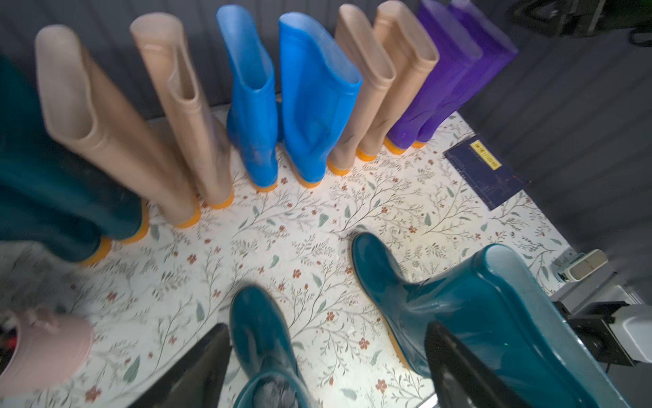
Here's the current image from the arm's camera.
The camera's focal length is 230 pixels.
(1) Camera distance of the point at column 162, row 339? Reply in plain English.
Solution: Approximately 37 cm.
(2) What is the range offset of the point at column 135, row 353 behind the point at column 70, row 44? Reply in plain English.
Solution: 10 cm.
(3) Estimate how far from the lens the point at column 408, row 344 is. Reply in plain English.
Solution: I'd estimate 36 cm.
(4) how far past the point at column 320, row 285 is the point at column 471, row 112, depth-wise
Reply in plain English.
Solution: Estimated 31 cm.
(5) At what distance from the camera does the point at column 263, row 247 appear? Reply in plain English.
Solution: It's about 45 cm away.
